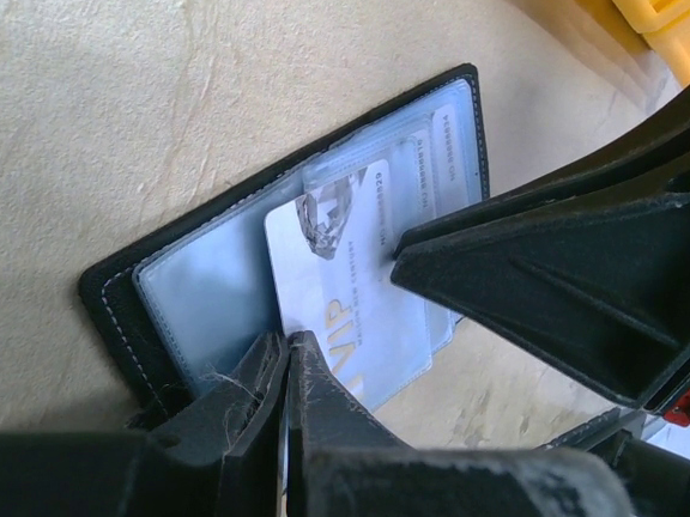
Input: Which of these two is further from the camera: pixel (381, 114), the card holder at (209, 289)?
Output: The more distant is pixel (381, 114).
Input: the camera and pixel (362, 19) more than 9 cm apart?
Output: yes
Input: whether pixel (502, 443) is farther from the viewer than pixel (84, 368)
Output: yes
